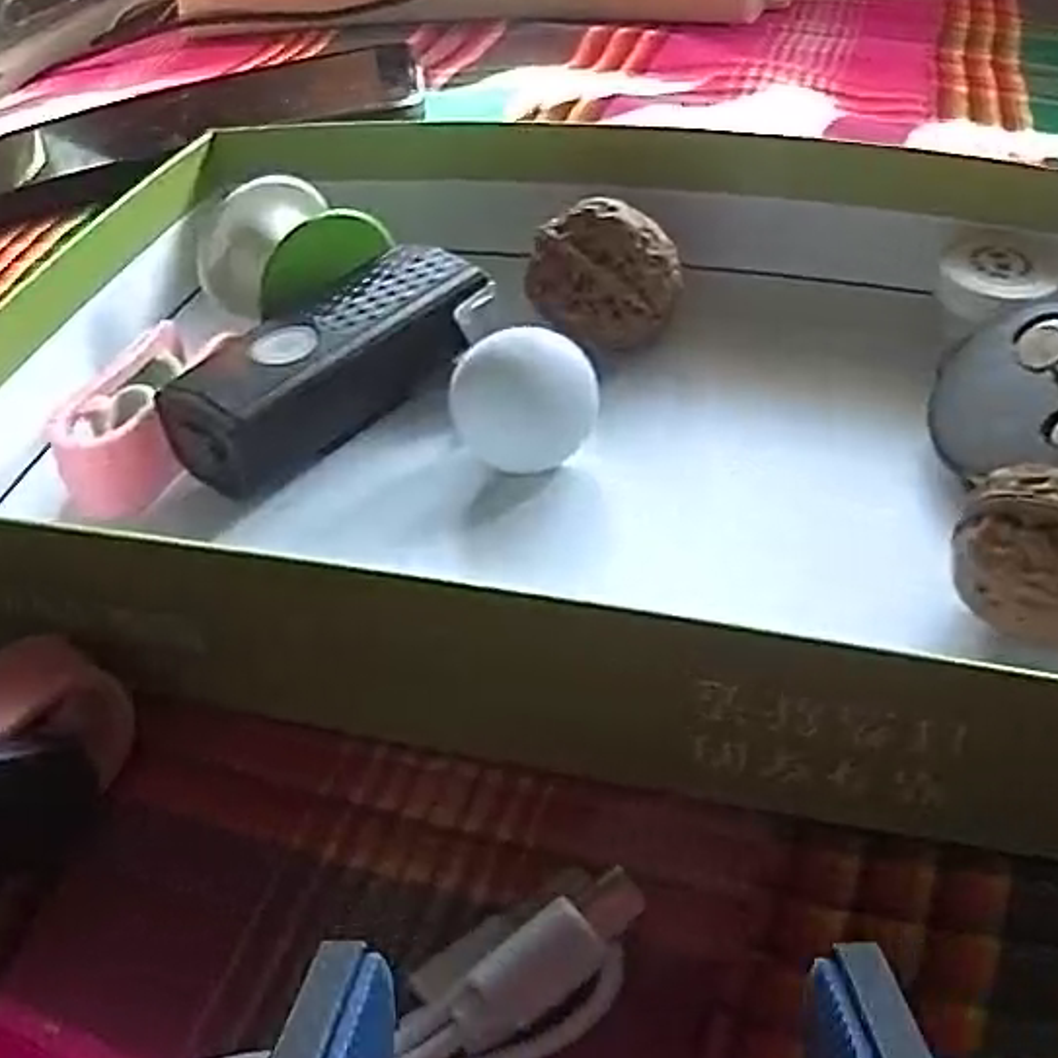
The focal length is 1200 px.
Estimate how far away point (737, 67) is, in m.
0.356
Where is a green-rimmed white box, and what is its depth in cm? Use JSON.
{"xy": [482, 603], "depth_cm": 14.5}
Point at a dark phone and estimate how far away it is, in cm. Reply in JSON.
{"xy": [49, 172], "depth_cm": 32.6}
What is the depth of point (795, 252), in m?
0.249
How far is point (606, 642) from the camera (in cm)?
14.4
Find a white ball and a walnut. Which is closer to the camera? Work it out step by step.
White ball: pixel (525, 390), depth ≈ 20.2 cm
Walnut: pixel (1045, 550), depth ≈ 16.5 cm
Comparison: 16.5 < 20.2
Closer: walnut
